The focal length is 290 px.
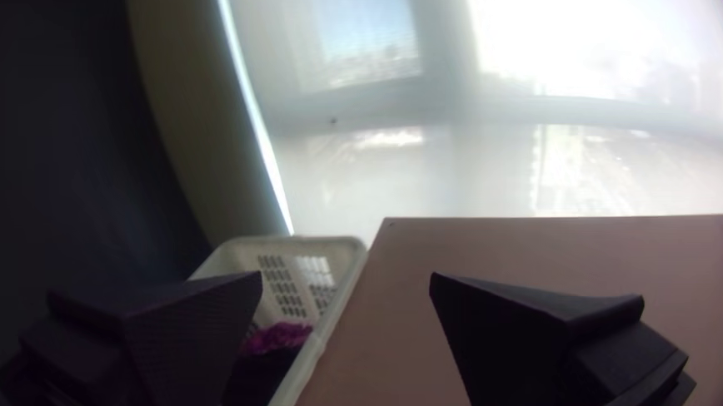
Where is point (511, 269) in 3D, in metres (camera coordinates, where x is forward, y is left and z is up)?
(0.401, -0.238, -0.104)

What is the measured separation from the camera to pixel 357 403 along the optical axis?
274 millimetres

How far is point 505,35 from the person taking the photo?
0.459m

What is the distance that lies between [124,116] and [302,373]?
1.183m

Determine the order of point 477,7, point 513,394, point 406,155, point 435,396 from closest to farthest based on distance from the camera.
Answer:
point 513,394 → point 435,396 → point 477,7 → point 406,155

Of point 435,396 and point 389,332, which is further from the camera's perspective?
point 389,332

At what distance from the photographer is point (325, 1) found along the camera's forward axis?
1.796ft

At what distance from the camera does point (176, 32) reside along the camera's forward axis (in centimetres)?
71.7

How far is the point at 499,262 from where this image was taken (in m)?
0.422

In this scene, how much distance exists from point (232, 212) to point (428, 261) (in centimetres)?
84.0

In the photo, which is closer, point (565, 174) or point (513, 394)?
point (513, 394)

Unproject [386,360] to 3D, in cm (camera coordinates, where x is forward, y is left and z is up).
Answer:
(32.0, -3.4, -19.7)

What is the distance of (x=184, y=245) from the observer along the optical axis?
115.1 centimetres

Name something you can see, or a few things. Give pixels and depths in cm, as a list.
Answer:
- white plastic basket [297, 245]: 57.4 cm

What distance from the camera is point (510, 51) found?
471mm

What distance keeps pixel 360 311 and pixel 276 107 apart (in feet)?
1.935

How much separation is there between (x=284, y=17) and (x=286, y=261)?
601 millimetres

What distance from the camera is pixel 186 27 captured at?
69.6 cm
